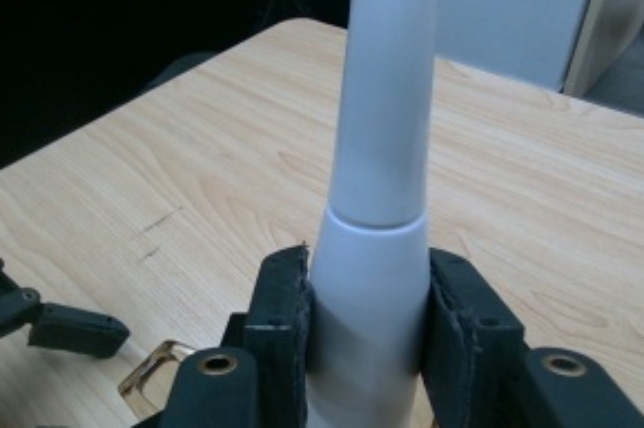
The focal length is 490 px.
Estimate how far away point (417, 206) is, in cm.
8.0
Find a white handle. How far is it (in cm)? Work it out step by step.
Pixel: (373, 324)
Opposite edges: (313, 254), (429, 258)
Size in pixels = √((429 − 313)² + (258 − 254)²) = 116 px
True size ≈ 2.0 cm
Depth = focal length × true size ÷ size in pixels = 490 × 2.0 ÷ 116 = 8.4 cm
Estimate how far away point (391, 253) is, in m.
0.08
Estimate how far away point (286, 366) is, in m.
0.07
